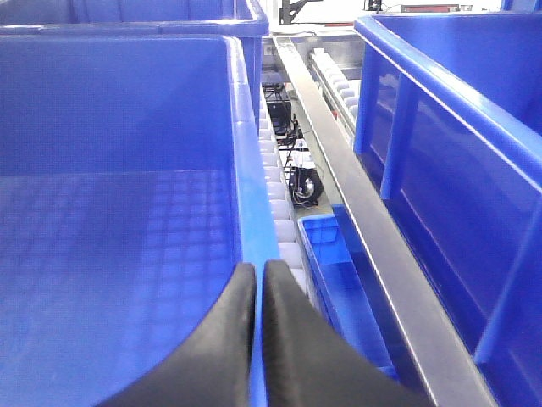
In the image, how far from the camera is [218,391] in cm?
6.0

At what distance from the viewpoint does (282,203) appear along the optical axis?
1.568ft

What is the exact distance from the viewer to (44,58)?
411mm

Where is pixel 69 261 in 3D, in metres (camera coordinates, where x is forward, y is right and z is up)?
(0.378, -0.172, -0.069)

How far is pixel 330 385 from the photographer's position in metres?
0.06

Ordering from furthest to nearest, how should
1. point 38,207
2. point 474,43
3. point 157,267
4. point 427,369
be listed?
point 474,43 > point 38,207 > point 157,267 > point 427,369

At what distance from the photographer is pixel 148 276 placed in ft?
1.19

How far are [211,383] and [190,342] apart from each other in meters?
0.01

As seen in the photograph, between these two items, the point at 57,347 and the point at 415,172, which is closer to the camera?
the point at 57,347

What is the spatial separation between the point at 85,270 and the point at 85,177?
0.15 meters

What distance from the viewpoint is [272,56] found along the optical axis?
0.90 metres

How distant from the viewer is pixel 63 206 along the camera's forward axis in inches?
17.46

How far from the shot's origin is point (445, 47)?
1.618 ft

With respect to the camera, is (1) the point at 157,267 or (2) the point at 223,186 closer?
(1) the point at 157,267

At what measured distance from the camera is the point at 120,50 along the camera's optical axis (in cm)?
41.4

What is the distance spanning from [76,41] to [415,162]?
1.120 feet

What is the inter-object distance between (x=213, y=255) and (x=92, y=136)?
20.2cm

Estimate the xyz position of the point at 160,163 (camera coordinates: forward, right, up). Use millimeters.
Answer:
(490, -118, 25)

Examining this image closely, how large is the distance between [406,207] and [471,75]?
0.719 ft

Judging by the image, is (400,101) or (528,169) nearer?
(528,169)

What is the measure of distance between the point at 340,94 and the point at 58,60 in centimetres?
46.8

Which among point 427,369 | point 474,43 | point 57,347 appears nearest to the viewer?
point 427,369

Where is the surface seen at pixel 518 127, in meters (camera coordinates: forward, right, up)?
(0.236, 0.144, 0.032)
